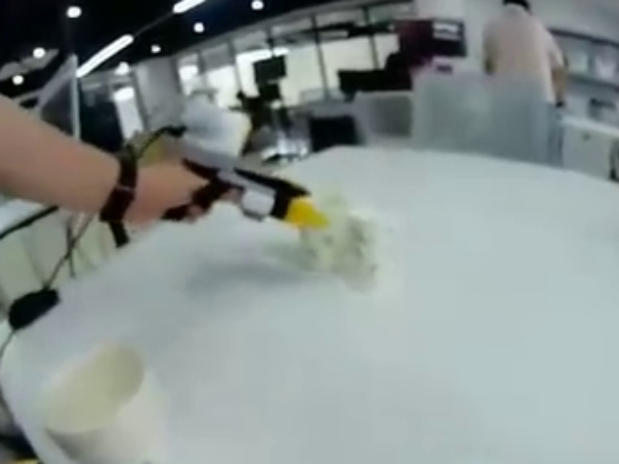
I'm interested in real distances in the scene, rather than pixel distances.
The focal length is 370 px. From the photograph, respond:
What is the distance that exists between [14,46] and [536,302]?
18.297 feet

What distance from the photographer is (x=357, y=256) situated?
41.6cm

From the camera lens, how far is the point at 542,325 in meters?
0.33

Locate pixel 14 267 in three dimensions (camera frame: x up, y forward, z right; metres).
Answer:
(-0.166, 2.256, -2.268)

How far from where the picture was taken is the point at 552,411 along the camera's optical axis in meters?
0.23

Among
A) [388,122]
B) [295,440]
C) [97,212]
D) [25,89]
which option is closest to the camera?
[295,440]

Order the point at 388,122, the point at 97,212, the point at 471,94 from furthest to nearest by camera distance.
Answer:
1. the point at 388,122
2. the point at 471,94
3. the point at 97,212

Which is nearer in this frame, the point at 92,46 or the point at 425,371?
the point at 425,371

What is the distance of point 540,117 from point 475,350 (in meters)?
0.96

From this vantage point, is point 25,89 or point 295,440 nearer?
point 295,440

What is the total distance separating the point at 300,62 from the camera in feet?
17.65

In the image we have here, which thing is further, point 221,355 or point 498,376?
point 221,355

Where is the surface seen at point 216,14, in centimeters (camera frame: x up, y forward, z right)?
(346.8, 503.4, -125.9)

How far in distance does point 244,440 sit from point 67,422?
131 mm

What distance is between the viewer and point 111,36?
14.659ft

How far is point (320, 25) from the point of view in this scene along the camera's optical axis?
5084 millimetres

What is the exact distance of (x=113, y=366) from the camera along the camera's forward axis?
201mm

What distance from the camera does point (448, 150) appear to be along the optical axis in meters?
1.12

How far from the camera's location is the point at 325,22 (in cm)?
503.9

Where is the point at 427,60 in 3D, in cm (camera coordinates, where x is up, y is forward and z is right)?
(140.6, 270.9, 98.0)

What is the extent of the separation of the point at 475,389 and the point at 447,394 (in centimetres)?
2.6

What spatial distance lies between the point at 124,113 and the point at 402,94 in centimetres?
466.3

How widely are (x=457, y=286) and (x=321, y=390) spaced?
0.709 feet
